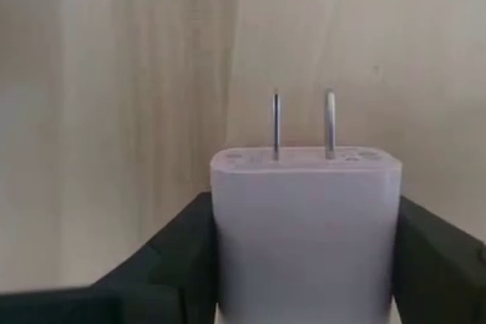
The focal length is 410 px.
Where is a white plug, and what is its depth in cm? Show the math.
Pixel: (305, 198)
Edge pixels: (216, 224), (395, 221)
Apparent size = √((395 − 216)² + (224 − 221)²) = 179 px
Physical size ≈ 3.9 cm
Depth = focal length × physical size ÷ apparent size = 410 × 3.9 ÷ 179 = 8.9 cm
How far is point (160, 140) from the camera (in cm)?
11.6
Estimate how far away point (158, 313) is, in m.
0.06
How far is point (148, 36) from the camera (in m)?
0.11
